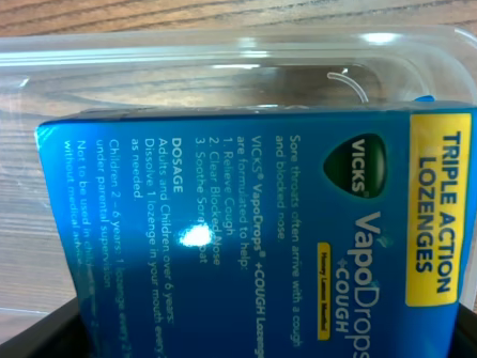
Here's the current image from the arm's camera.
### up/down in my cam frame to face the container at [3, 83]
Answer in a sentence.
To aim directly at the container at [3, 83], the end effector must shift, in its own camera frame, up.

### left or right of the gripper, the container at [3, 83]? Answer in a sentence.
The lateral correction needed for the container at [3, 83] is to the left.

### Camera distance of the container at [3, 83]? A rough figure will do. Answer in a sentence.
The estimated depth of the container at [3, 83] from the camera is 21 centimetres.

